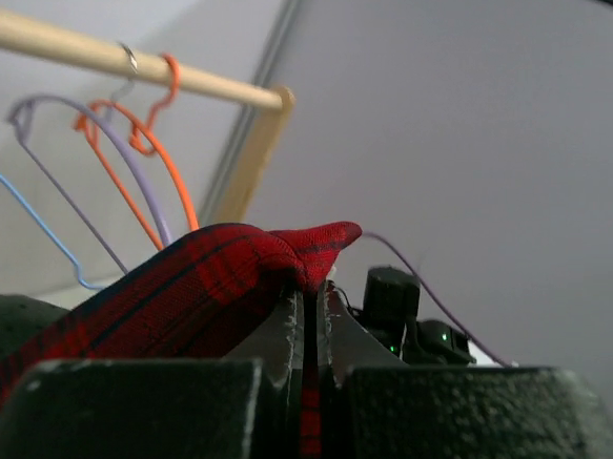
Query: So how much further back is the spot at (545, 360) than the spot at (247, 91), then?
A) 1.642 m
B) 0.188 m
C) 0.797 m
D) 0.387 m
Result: B
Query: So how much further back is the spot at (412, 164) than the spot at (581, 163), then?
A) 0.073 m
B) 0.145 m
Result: B
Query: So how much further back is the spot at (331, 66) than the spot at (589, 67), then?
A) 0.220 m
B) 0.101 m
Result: A
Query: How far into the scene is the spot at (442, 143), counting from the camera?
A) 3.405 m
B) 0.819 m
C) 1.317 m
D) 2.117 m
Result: B
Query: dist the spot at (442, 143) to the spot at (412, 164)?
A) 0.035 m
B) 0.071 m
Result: B
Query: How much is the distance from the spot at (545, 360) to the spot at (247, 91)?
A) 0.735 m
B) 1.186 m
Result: A
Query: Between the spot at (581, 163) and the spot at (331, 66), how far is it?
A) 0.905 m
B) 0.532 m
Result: B
